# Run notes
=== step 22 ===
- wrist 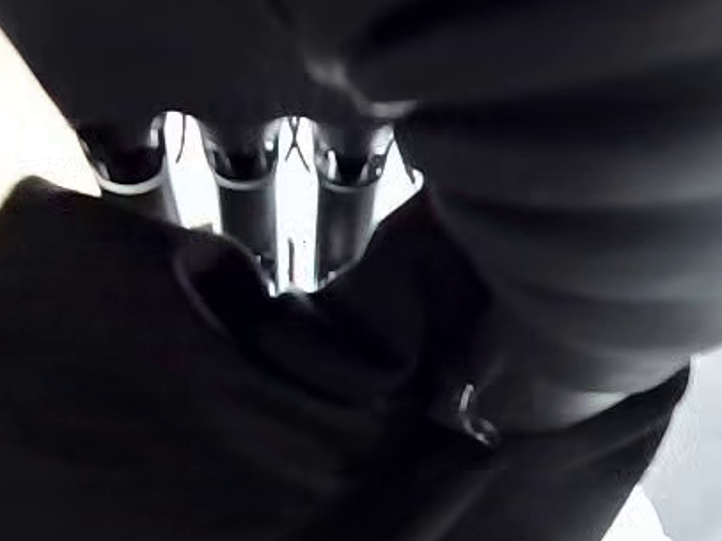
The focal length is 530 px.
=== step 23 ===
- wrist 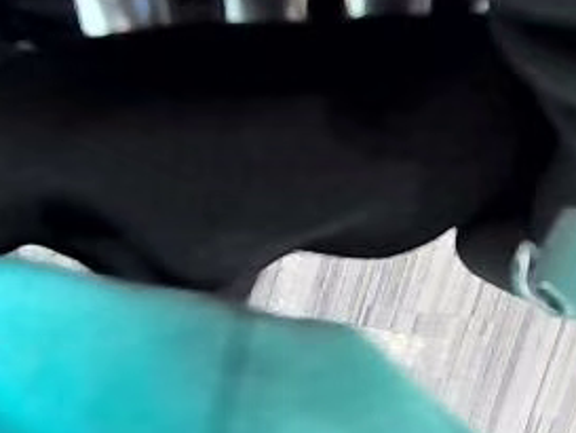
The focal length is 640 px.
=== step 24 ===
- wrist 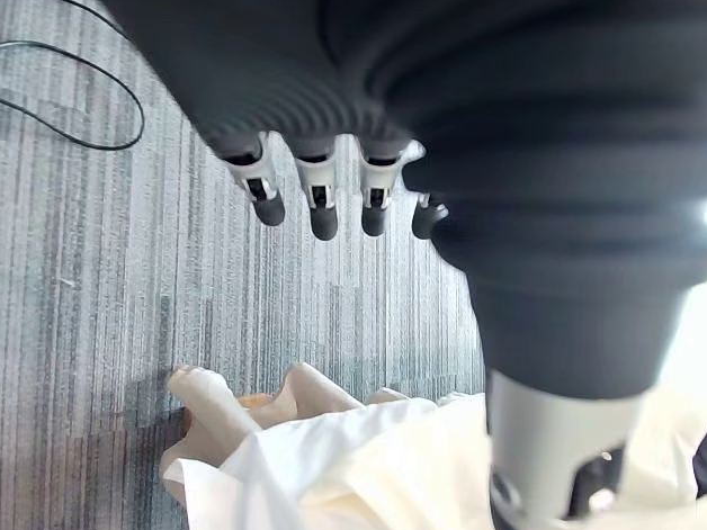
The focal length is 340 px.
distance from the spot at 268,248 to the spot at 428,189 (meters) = 0.60
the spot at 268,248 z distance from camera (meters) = 0.64
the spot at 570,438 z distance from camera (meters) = 0.06
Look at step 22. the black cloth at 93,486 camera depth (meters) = 0.08
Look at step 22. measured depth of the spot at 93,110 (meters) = 0.08
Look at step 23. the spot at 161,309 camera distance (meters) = 0.09
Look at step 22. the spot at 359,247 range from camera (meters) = 0.15
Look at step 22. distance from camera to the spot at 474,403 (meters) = 0.09
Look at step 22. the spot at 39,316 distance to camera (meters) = 0.09
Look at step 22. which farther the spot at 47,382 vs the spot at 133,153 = spot at 133,153
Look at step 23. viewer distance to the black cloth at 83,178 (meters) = 0.09
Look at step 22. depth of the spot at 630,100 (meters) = 0.05
